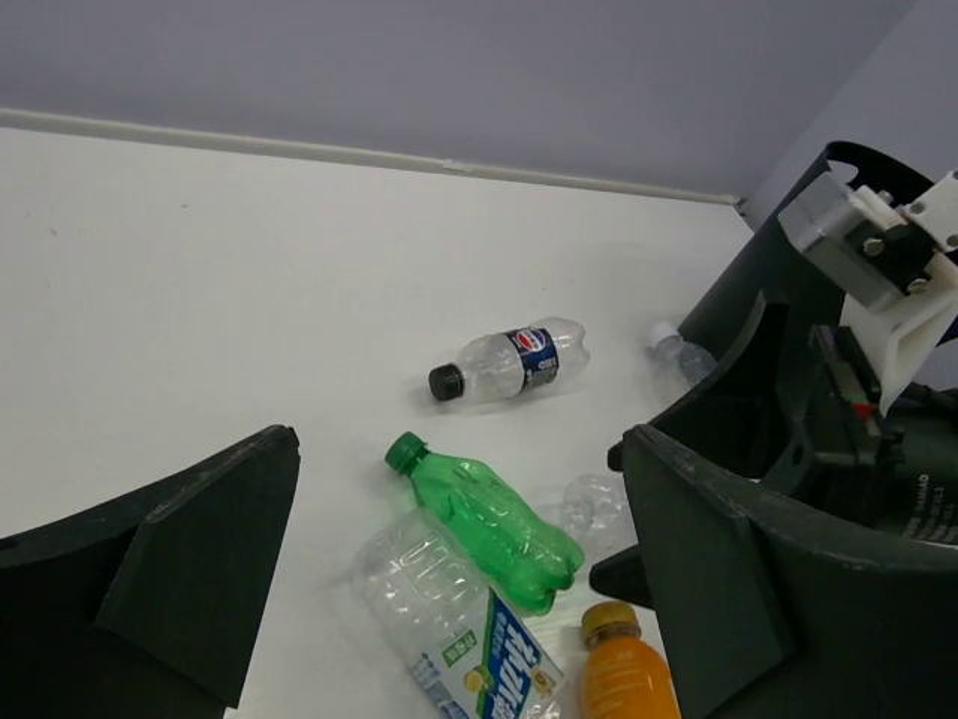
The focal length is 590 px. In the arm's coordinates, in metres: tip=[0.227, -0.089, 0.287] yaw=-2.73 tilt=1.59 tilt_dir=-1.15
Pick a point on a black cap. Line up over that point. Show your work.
Black cap: at (446, 382)
Going straight down, the gripper lands at: (323, 677)
Error right in the picture: about 0.058 m
Error up in the picture: about 0.215 m
Picture right, in the arm's axes = (cos(yaw), sin(yaw)) = (cos(-2.73), sin(-2.73)) = (-0.916, -0.400)
Picture up, in the arm's axes = (-sin(yaw), cos(yaw)) = (0.400, -0.916)
Move = error right * picture right + error up * picture up = 0.058 * (-0.916, -0.400) + 0.215 * (0.400, -0.916) = (0.033, -0.220) m
New position = tip + move = (0.227, -0.089) + (0.033, -0.220) = (0.260, -0.309) m
Distance to move = sqrt(0.033^2 + (-0.220)^2) = 0.222 m
Lined up before moving (within 0.02 m)? 0.222 >= 0.02, so no
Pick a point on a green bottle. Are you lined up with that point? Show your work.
Green bottle: at (530, 557)
Going straight down, the gripper lands at: (323, 677)
Error right in the picture: about 0.122 m
Error up in the picture: about 0.074 m
Picture right, in the arm's axes = (cos(yaw), sin(yaw)) = (cos(-2.73), sin(-2.73)) = (-0.916, -0.400)
Picture up, in the arm's axes = (-sin(yaw), cos(yaw)) = (0.400, -0.916)
Move = error right * picture right + error up * picture up = 0.122 * (-0.916, -0.400) + 0.074 * (0.400, -0.916) = (-0.082, -0.117) m
New position = tip + move = (0.227, -0.089) + (-0.082, -0.117) = (0.145, -0.206) m
Distance to move = sqrt((-0.082)^2 + (-0.117)^2) = 0.143 m
Lined up (within 0.02 m)? 0.143 >= 0.02, so no
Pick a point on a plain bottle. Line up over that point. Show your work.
Plain bottle: at (500, 366)
Going straight down, the gripper lands at: (323, 677)
Error right in the picture: about 0.102 m
Error up in the picture: about 0.235 m
Picture right, in the arm's axes = (cos(yaw), sin(yaw)) = (cos(-2.73), sin(-2.73)) = (-0.916, -0.400)
Picture up, in the arm's axes = (-sin(yaw), cos(yaw)) = (0.400, -0.916)
Move = error right * picture right + error up * picture up = 0.102 * (-0.916, -0.400) + 0.235 * (0.400, -0.916) = (0.001, -0.256) m
New position = tip + move = (0.227, -0.089) + (0.001, -0.256) = (0.228, -0.345) m
Distance to move = sqrt(0.001^2 + (-0.256)^2) = 0.256 m
Lined up before moving (within 0.02 m)? 0.256 >= 0.02, so no
